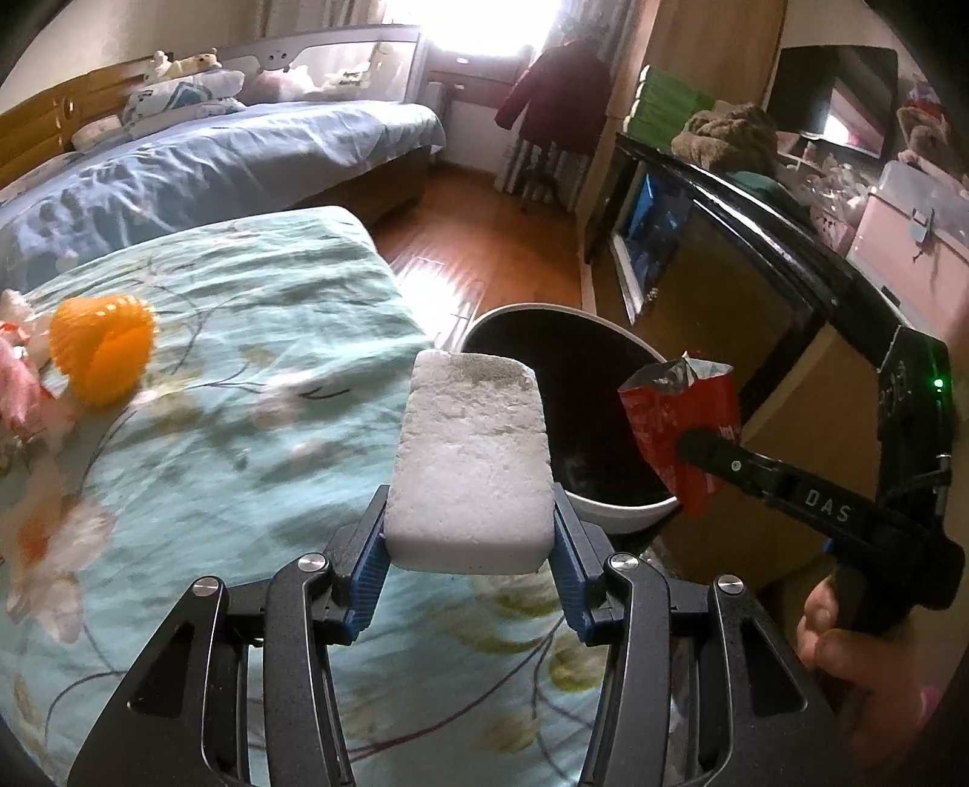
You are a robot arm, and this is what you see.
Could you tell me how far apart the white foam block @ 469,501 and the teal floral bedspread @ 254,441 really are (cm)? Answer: 11.5 centimetres
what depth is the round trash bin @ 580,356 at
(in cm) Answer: 33.8 centimetres
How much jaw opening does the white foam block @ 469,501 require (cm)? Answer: 4.5 centimetres
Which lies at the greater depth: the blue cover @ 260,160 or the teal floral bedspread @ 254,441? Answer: the blue cover
